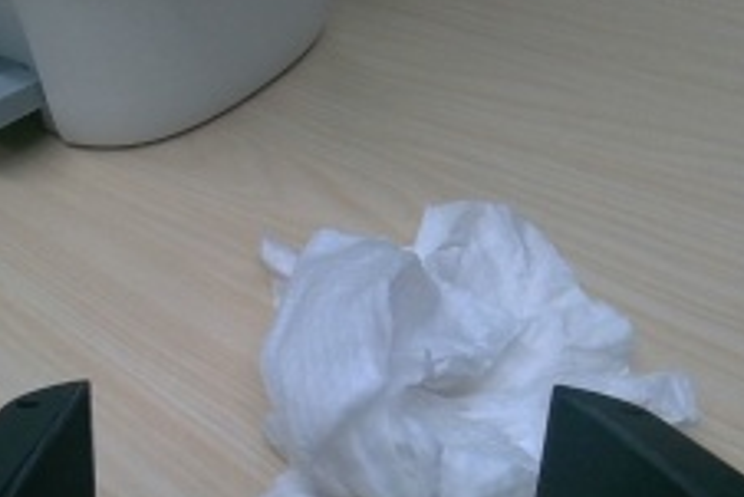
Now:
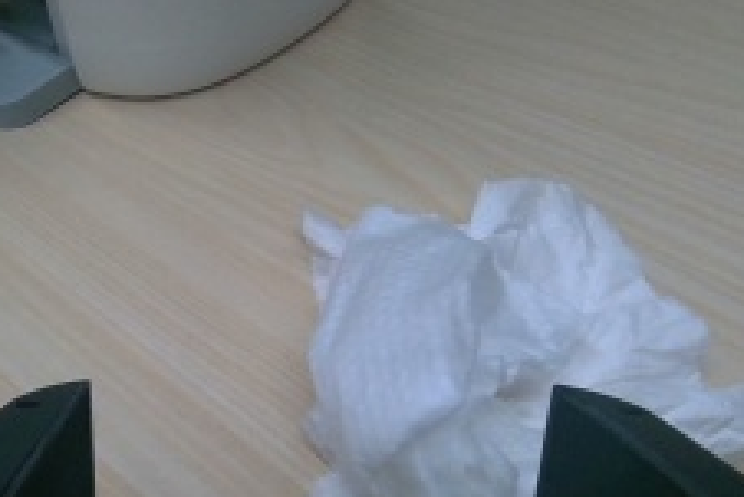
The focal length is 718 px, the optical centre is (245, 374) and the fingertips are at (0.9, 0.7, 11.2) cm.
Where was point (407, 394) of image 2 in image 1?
[338, 381]
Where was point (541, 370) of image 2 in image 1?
[474, 365]
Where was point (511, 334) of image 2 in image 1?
[447, 334]
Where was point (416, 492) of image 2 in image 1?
[355, 471]
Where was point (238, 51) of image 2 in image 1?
[206, 100]
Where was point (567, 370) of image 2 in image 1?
[505, 368]
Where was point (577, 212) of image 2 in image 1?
[516, 229]
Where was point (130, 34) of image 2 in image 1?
[103, 88]
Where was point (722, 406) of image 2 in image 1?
[639, 390]
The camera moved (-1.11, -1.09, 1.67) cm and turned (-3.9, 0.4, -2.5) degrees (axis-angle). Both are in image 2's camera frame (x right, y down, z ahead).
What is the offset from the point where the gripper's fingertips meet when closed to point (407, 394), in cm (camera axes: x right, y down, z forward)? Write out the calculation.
Match in image 1: (338, 381)
Lens distortion: small
Without the rotation = (338, 381) rotated by (3.9, -0.4, 2.5) degrees = (334, 336)
Parallax in x = 334 - 407 = -73 px
Pixels from centre = 334 - 245 = 89 px
Depth = (focal length · move right - pixels from centre · move ahead) / parallax = (718 · (-1.11) - 89 · 1.67) / (-73) = (-796.98 - 148.63) / (-73) = -945.61 / (-73) = 13.0 cm
Right of the camera = (x - centre x) · depth / focal length = (407 - 245) · 13.0 / 718 = 2.9 cm
Down from the camera = (y - centre y) · depth / focal length = (394 - 374) · 13.0 / 718 = 0.4 cm
Offset = (right, down, depth) - fingertips = (2.9, 0.4, 13.0) - (0.9, 0.7, 11.2) = (2.0, -0.3, 1.8) cm
Would closing now pinch that exact spot? no
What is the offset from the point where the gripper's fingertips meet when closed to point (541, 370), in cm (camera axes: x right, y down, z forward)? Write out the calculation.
Match in image 1: (474, 365)
Lens distortion: small
Without the rotation = (474, 365) rotated by (3.9, -0.4, 2.5) degrees = (470, 326)
Parallax in x = 470 - 541 = -71 px
Pixels from centre = 470 - 245 = 225 px
Depth = (focal length · move right - pixels from centre · move ahead) / parallax = (718 · (-1.11) - 225 · 1.67) / (-71) = (-796.98 - 375.75) / (-71) = -1172.73 / (-71) = 16.5 cm
Right of the camera = (x - centre x) · depth / focal length = (541 - 245) · 16.5 / 718 = 6.8 cm
Down from the camera = (y - centre y) · depth / focal length = (370 - 374) · 16.5 / 718 = -0.1 cm
Offset = (right, down, depth) - fingertips = (6.8, -0.1, 16.5) - (0.9, 0.7, 11.2) = (5.9, -0.8, 5.3) cm
Would closing now pinch that exact spot? no
